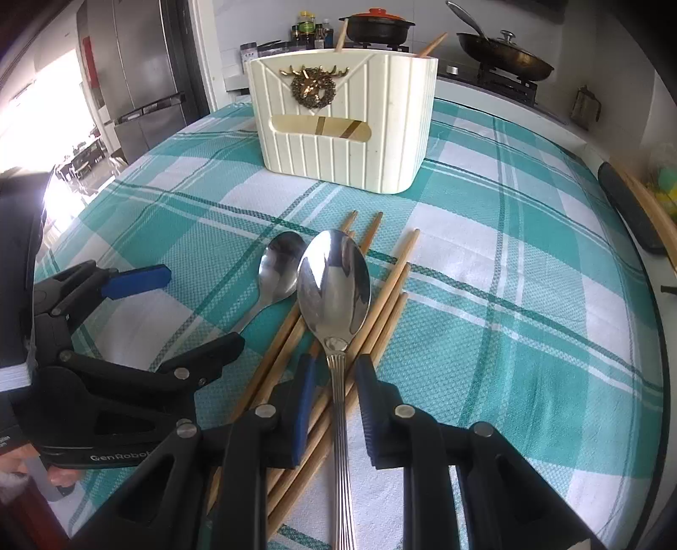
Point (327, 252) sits 13.7 centimetres from the camera.
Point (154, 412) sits 7.9 centimetres from the camera.
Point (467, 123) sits 35.6 centimetres from the camera.
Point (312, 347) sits 13.9 centimetres from the camera.
